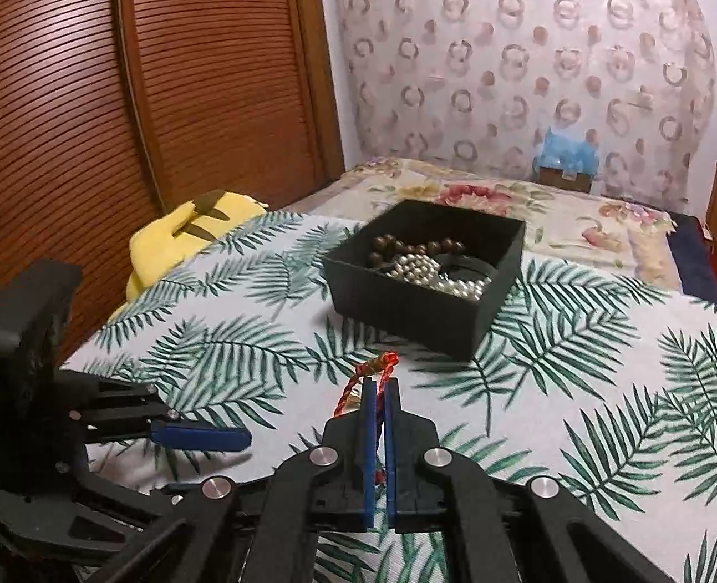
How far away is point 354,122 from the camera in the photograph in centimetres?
220.3

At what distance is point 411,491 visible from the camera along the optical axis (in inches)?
2.71

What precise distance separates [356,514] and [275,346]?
8.74 inches

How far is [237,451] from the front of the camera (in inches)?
7.25

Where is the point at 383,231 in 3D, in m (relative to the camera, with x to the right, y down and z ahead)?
(0.023, -0.057, 0.319)

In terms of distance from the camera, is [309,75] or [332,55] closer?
[309,75]

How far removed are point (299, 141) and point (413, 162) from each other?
0.504m

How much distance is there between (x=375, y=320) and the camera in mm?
267

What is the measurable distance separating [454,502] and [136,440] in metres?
0.256

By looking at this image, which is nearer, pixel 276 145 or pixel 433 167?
pixel 276 145

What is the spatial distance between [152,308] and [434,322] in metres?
0.327

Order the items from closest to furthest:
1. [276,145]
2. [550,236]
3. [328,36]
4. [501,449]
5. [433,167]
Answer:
1. [501,449]
2. [550,236]
3. [276,145]
4. [433,167]
5. [328,36]

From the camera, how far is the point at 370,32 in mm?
1735

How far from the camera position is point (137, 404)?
0.173 meters

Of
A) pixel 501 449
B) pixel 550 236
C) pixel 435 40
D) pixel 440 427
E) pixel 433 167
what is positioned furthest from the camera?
pixel 435 40

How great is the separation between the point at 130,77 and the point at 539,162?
6.355ft

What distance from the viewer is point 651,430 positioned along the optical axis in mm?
147

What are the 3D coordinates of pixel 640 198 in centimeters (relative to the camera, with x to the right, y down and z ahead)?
(160.5, -56.4, 141.6)

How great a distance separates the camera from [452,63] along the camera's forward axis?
163.9 centimetres

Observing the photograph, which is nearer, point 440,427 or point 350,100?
point 440,427

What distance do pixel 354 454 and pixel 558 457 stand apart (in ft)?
0.494

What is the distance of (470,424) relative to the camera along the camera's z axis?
190mm

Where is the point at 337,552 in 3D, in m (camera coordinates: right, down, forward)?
(-0.013, 0.134, 0.139)
